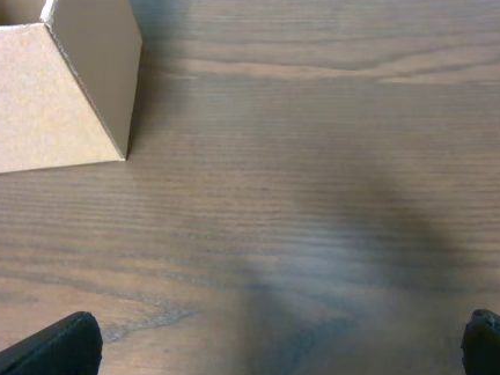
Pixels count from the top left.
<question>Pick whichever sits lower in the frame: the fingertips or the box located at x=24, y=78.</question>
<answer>the fingertips</answer>
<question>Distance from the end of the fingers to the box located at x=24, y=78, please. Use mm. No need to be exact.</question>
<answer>roughly 185 mm</answer>
